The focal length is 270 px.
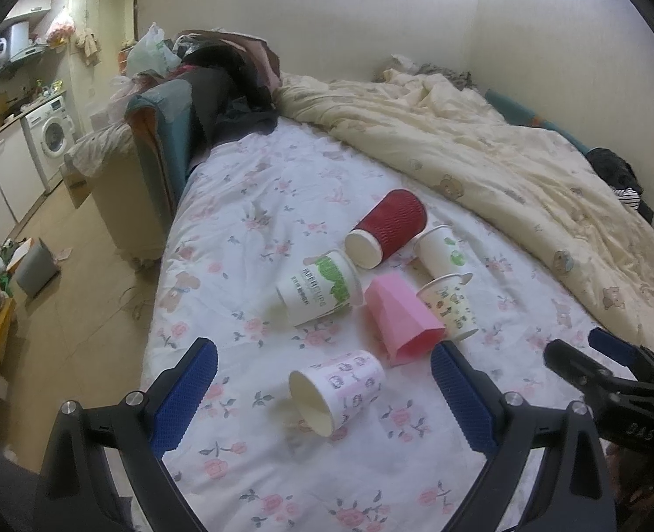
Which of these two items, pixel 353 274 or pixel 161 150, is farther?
pixel 161 150

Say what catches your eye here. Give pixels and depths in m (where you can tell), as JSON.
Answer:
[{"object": "teal chair", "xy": [164, 130], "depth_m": 0.366}, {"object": "pink faceted cup", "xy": [401, 320], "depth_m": 0.270}, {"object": "red ribbed cup", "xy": [388, 228], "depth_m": 0.373}, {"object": "washing machine", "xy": [53, 134]}, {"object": "green sprout", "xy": [442, 255], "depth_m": 0.353}, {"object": "grey bin", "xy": [37, 266]}]

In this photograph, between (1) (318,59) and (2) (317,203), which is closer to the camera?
(2) (317,203)

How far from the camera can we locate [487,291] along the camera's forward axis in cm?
37.9

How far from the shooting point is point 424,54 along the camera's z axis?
1.198 metres

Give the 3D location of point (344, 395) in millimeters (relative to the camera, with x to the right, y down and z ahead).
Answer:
(14, 106, 202)

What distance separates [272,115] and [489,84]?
1.359 metres

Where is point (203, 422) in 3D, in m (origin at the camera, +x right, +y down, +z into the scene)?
(-0.118, 0.150, 0.208)

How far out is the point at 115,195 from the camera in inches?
23.87

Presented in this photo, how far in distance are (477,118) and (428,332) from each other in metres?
1.021

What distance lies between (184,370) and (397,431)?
23.6cm

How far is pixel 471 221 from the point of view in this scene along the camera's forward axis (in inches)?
18.83

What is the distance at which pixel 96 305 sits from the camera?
2.576ft

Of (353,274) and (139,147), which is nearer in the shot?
(353,274)

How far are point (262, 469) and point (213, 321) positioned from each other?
0.174 m

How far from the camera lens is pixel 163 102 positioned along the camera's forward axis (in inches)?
13.30

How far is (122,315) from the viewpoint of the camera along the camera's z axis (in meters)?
0.778

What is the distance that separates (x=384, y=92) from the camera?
1.030m
